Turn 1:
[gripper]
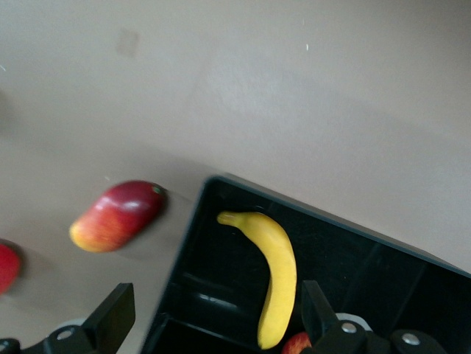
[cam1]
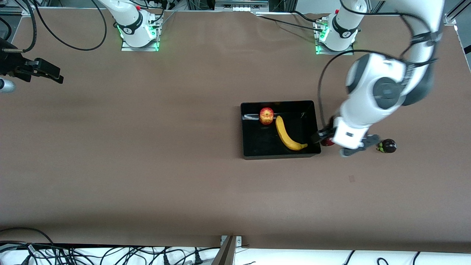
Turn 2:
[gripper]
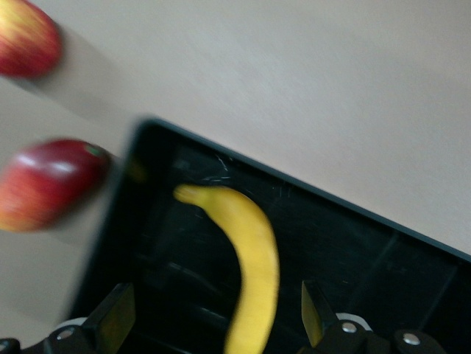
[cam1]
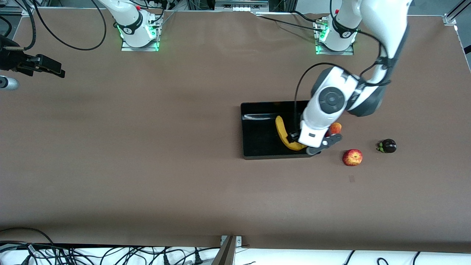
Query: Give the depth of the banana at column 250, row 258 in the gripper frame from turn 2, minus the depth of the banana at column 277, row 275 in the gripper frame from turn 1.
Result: -9.6 centimeters.
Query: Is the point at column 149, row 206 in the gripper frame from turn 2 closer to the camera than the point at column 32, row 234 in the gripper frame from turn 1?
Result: Yes.
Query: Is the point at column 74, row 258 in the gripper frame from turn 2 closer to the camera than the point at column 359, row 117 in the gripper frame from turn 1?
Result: Yes.
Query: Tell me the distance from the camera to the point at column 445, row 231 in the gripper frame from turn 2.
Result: 28.1 centimeters.
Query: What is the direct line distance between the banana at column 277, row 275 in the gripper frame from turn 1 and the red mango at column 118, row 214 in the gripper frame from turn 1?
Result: 20.0 centimeters.
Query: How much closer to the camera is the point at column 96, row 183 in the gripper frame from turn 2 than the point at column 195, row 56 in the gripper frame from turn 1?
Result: 8.8 centimeters.
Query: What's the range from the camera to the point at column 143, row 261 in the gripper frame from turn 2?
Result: 29.6 centimeters.
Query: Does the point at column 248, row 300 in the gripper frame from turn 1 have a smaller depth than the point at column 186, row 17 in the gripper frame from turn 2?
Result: No.
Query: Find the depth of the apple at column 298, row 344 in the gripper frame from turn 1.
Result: 36.3 centimeters.
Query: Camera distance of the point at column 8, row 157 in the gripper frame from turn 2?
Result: 28.8 centimeters.
